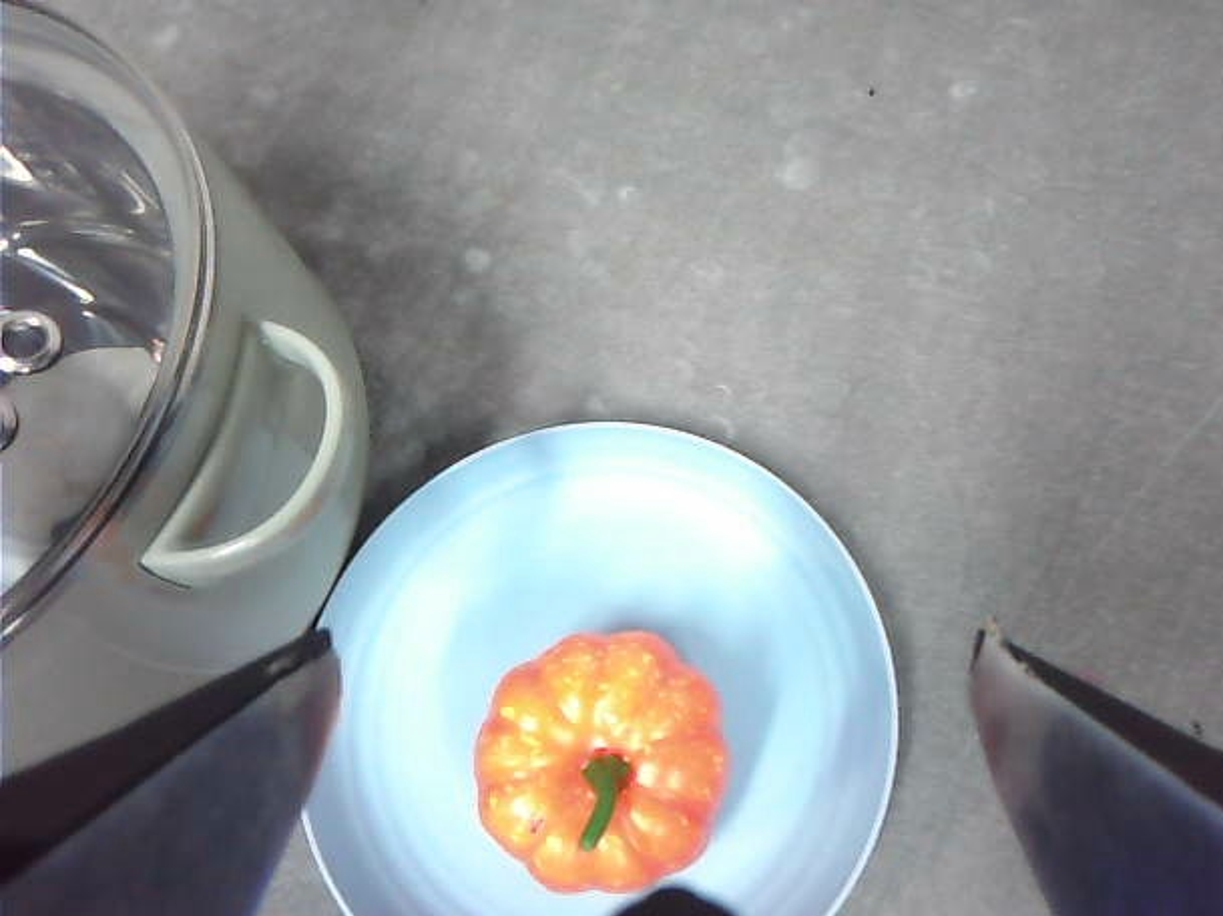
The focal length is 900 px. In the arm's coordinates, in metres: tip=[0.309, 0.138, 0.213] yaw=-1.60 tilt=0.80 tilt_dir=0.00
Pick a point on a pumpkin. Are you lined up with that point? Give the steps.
Pumpkin: at (603, 758)
Where the gripper would land if lowered vertically: (666, 774)
Gap right in the picture ≈ -0.018 m
Gap up in the picture ≈ 0.003 m
Picture right, in the arm's axes = (cos(yaw), sin(yaw)) = (cos(-1.60), sin(-1.60)) = (-0.029, -1.000)
Picture up, in the arm's axes = (-sin(yaw), cos(yaw)) = (1.000, -0.029)
Move = gap right × picture right + gap up × picture up = -0.018 × (-0.029, -1.000) + 0.003 × (1.000, -0.029) = (0.004, 0.018) m
New position = tip + move = (0.309, 0.138) + (0.004, 0.018) = (0.313, 0.156) m
Distance to move = √(0.004² + 0.018²) = 0.018 m
Lined up (within 0.02 m)? 0.018 < 0.02, so yes
